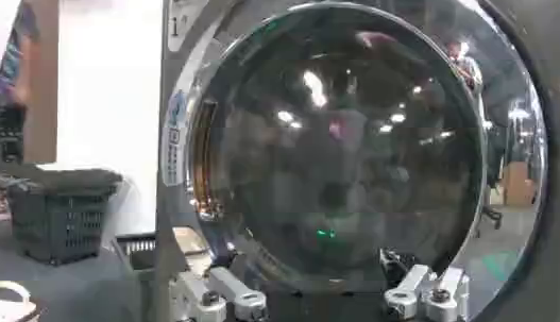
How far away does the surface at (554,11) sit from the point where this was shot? Approximately 1.3 ft
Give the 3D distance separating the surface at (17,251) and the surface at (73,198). Approximately 1.5 ft
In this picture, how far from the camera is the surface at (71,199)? Approximately 5.4 ft
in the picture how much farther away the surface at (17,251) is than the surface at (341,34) Approximately 4.1 ft
